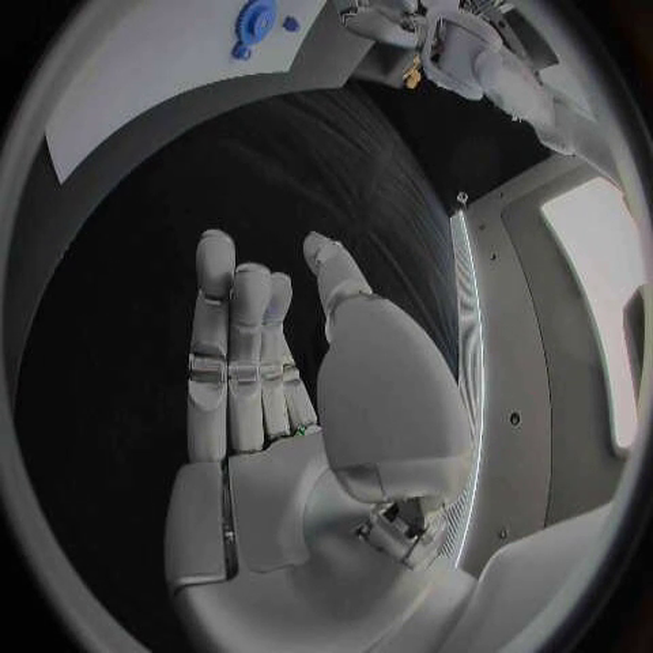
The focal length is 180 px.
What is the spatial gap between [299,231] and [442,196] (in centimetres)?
302.2

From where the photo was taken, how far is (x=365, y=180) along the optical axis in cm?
114.6

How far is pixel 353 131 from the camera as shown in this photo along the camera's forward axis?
3.898ft

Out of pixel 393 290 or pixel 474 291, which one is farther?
pixel 474 291

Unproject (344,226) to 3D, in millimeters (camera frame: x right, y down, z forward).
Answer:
(131, -443, 953)

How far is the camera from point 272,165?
2.402 feet

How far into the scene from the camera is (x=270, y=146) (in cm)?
73.4

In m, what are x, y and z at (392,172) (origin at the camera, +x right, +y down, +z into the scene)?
(0.675, -1.172, 1.430)

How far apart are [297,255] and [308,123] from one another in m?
0.837

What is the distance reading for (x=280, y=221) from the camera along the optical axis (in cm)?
72.5

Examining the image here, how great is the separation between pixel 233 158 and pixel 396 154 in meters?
1.816

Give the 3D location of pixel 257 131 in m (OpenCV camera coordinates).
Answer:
(-0.318, -0.791, 0.697)

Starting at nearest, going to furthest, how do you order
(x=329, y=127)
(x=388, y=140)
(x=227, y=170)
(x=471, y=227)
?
(x=227, y=170)
(x=329, y=127)
(x=388, y=140)
(x=471, y=227)

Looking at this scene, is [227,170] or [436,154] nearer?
[227,170]

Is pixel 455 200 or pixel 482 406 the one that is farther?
pixel 455 200

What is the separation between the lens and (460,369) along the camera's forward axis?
5.449 ft

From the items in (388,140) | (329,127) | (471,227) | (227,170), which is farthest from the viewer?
(471,227)

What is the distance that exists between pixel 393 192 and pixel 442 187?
1.843m

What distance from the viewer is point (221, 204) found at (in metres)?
0.570

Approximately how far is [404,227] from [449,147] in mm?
1821

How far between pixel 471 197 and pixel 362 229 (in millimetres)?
2749

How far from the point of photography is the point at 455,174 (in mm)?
2012

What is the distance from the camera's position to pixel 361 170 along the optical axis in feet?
3.740
